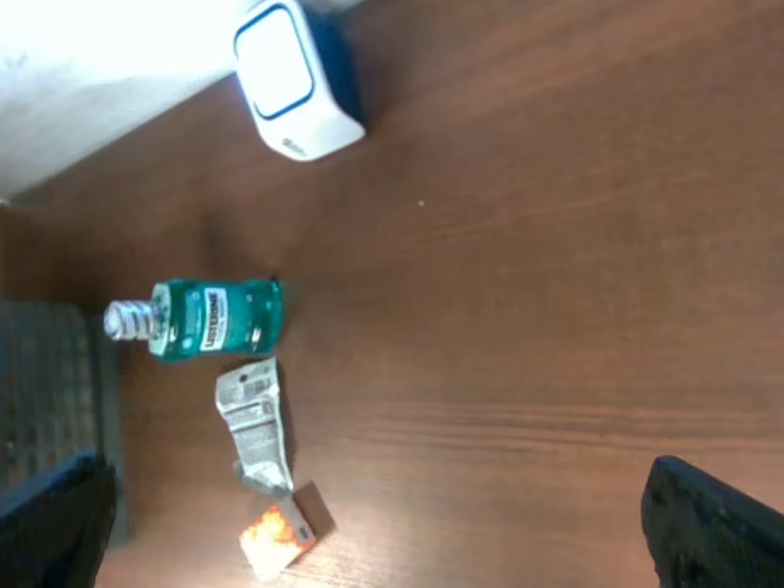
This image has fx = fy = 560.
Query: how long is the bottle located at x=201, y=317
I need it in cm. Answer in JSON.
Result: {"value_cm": 17.3}
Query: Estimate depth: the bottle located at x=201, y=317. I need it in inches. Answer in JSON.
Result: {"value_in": 19.6}
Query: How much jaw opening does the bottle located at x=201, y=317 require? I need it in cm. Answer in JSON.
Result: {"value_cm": 6.8}
